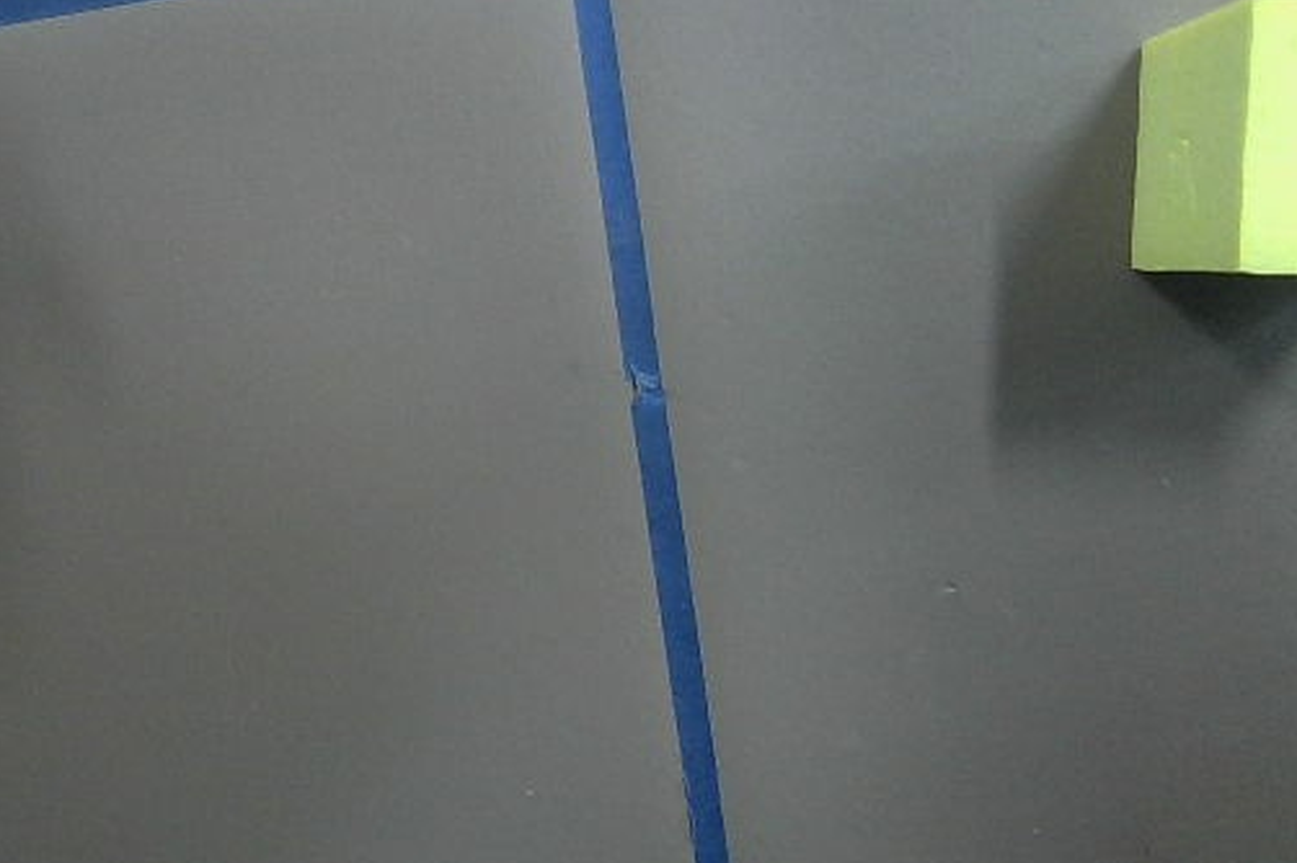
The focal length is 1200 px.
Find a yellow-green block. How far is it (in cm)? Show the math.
Location: (1244, 83)
Edge pixels: (1237, 3), (1237, 270)
Apparent size = 270 - 3 = 267 px
Real size ≈ 6.1 cm
Distance = focal length * real size / apparent size = 1200 * 6.1 / 267 = 27.4 cm
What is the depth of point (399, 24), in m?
0.337
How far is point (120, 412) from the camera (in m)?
0.353
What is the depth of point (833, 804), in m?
0.347
